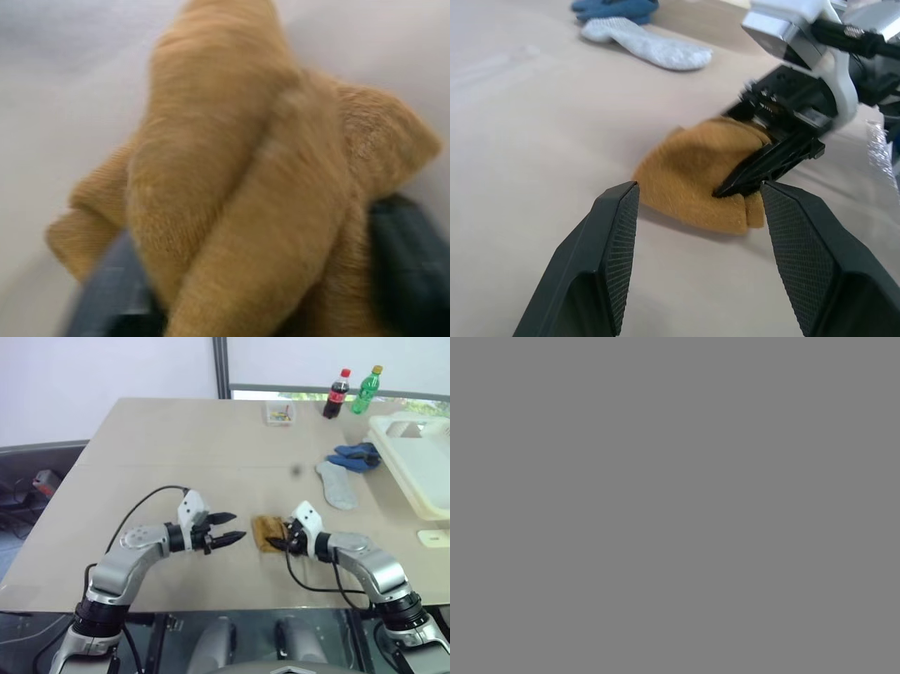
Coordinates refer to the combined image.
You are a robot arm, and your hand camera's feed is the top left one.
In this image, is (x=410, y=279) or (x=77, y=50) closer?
(x=410, y=279)

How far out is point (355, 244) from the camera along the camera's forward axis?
0.236ft

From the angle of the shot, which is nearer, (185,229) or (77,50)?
(185,229)

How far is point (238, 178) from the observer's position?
67mm

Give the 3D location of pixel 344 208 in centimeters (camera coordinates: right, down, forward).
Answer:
(2.3, 0.8, 7.3)

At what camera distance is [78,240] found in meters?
0.088

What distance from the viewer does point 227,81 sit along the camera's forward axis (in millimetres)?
76

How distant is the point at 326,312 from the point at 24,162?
4.02 inches

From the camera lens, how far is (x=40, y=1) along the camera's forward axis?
0.540ft

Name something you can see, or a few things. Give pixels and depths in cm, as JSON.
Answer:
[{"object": "fabric", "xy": [246, 169], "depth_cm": 6.8}]

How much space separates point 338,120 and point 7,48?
0.138m

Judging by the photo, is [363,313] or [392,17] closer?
[363,313]

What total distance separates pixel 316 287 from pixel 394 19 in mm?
101

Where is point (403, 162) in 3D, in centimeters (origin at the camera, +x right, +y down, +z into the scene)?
(3.9, -0.1, 8.2)

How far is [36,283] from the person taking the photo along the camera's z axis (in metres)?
0.102

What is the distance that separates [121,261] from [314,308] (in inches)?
1.38

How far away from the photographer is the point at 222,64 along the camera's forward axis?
7.8cm

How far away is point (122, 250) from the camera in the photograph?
0.237 ft
